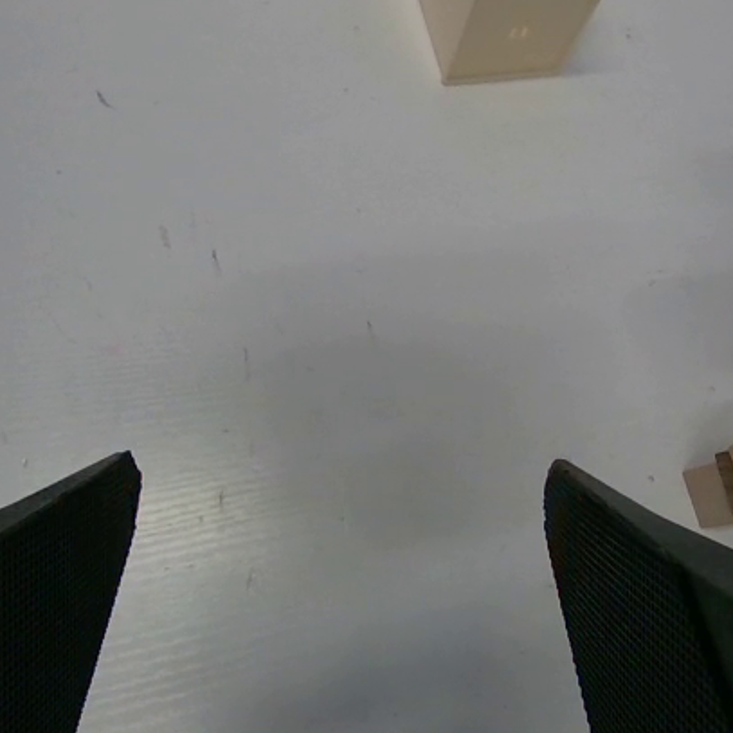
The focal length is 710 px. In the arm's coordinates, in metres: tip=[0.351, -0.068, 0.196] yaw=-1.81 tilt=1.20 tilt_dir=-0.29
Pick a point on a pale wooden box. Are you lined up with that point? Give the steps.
Pale wooden box: pixel (505, 9)
Where the gripper would land if lowered vertically: (300, 548)
Offset right in the picture ≈ 0.092 m
Offset up in the picture ≈ 0.267 m
Picture right, in the arm's axes = (cos(yaw), sin(yaw)) = (cos(-1.81), sin(-1.81)) = (-0.237, -0.972)
Picture up, in the arm's axes = (-sin(yaw), cos(yaw)) = (0.972, -0.237)
Move = offset right · picture right + offset up · picture up = 0.092 · (-0.237, -0.972) + 0.267 · (0.972, -0.237) = (0.238, -0.153) m
Target = tip + move = (0.351, -0.068) + (0.238, -0.153) = (0.589, -0.221) m
Distance to move = √(0.238² + (-0.153)²) = 0.283 m
Lined up (within 0.02 m)? 0.283 ≥ 0.02, so no
